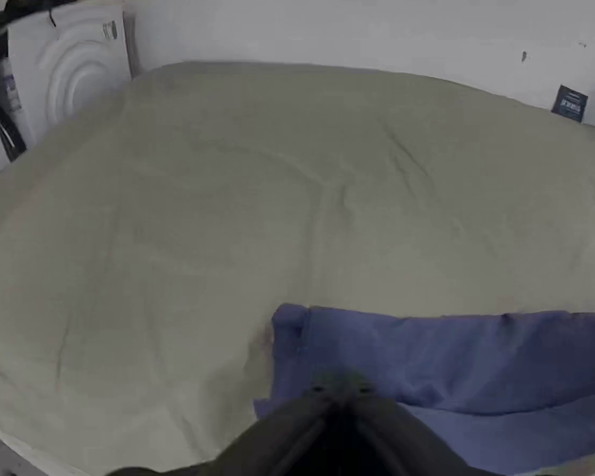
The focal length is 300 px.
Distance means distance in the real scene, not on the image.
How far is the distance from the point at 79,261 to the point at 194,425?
0.731 feet

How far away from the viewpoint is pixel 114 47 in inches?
34.51

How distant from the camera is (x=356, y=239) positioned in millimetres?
294

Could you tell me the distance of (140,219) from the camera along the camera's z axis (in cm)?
32.3

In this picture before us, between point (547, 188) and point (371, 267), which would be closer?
point (371, 267)

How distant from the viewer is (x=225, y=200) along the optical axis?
342 millimetres

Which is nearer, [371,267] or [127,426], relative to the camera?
[127,426]

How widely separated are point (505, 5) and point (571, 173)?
808mm

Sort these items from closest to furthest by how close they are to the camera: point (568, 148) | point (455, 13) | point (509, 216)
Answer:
point (509, 216) < point (568, 148) < point (455, 13)

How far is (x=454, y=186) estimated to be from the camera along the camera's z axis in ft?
1.197

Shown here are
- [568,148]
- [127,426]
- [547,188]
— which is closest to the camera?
[127,426]

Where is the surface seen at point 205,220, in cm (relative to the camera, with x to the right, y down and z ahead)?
(-9.9, -1.9, 31.8)

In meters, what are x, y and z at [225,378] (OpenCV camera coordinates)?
(-0.054, 0.099, 0.199)

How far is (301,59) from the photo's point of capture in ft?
3.403

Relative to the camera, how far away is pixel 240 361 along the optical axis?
0.209 metres

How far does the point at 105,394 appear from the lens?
7.25 inches

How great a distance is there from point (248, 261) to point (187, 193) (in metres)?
0.143

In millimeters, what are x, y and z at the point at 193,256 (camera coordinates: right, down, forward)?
(-101, 17, 283)

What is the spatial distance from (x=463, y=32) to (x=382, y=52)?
324 mm

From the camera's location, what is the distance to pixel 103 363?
0.202 metres

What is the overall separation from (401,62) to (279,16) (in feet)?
1.618

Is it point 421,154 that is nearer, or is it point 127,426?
point 127,426

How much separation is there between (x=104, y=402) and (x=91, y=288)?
4.64 inches
